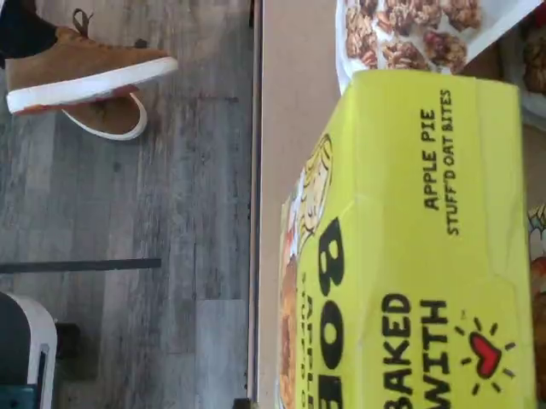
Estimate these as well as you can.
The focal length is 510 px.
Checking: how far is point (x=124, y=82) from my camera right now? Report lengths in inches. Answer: 35.3 in
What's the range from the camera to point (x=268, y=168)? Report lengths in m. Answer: 0.295 m
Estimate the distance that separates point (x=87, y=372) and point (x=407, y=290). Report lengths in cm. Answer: 94.2 cm
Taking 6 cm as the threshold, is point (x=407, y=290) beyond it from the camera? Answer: yes
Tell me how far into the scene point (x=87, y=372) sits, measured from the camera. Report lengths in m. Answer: 0.944 m
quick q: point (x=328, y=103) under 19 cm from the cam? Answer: no
